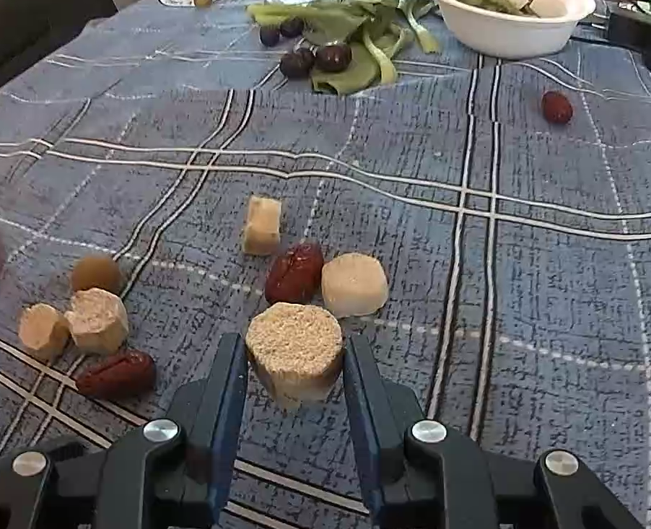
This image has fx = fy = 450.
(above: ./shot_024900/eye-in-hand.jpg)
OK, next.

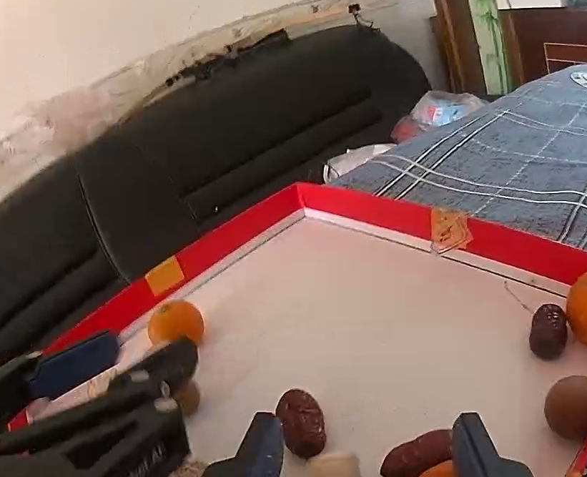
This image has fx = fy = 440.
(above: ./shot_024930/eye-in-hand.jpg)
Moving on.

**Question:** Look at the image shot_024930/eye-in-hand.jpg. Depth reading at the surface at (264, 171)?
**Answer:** 103.4 cm

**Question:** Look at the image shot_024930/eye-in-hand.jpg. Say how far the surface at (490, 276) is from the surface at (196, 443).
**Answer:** 17.1 cm

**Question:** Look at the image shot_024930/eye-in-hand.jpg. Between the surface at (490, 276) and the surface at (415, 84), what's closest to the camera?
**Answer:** the surface at (490, 276)

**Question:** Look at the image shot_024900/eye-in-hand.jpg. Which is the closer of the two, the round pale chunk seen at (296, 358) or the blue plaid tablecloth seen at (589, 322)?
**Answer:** the round pale chunk

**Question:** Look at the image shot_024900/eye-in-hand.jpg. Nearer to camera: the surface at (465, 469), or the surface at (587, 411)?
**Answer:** the surface at (465, 469)

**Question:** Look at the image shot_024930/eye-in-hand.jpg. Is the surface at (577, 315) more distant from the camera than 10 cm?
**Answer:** yes

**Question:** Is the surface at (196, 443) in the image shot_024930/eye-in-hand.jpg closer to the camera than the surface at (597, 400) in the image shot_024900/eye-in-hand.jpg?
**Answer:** no

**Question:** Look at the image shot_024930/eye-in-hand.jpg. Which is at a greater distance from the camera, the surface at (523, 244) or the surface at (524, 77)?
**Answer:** the surface at (524, 77)

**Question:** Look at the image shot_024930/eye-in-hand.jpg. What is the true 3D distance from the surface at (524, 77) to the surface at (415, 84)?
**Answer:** 35.0 cm

